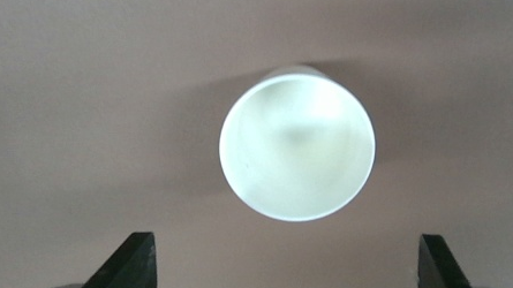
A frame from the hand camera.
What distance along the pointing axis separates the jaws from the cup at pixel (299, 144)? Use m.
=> 0.144 meters
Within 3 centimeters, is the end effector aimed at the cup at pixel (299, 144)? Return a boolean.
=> true
